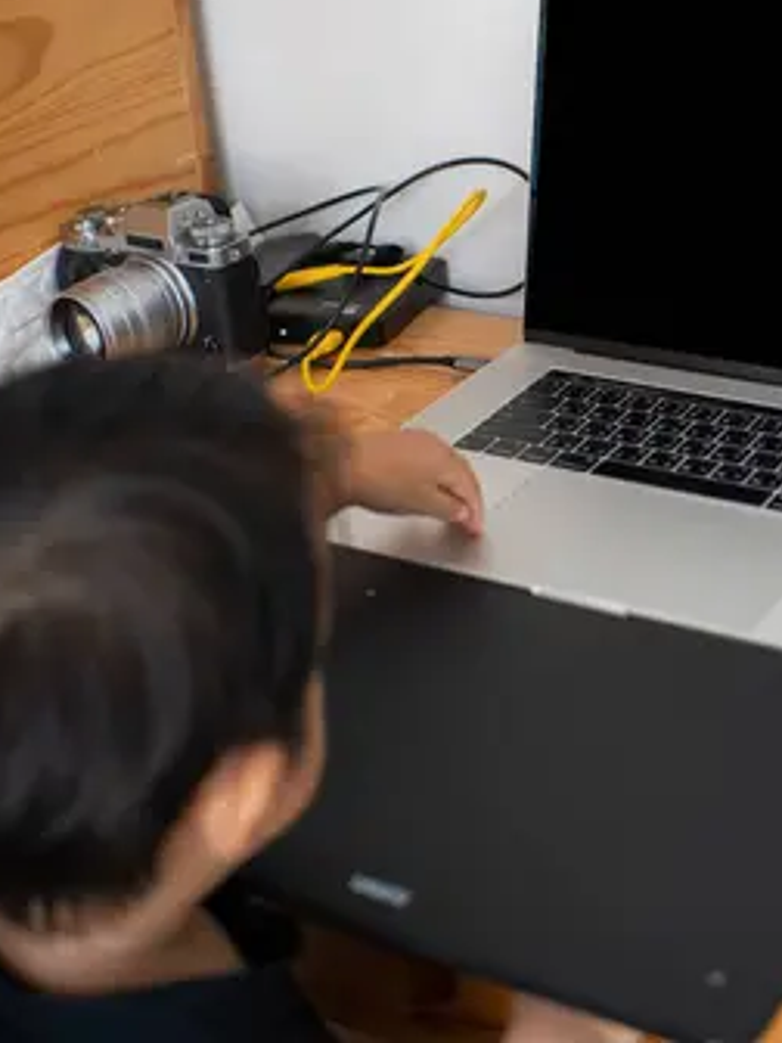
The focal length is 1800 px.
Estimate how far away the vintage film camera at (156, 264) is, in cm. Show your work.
Endpoints: (48, 308), (266, 307)
Physical size ≈ 14.0 cm
Size in the image = sqrt((266 - 48)^2 + (308 - 307)^2) = 218 px
Distance from the camera = focal length * physical size / size in the image = 1800 * 14.0 / 218 = 115.6 cm
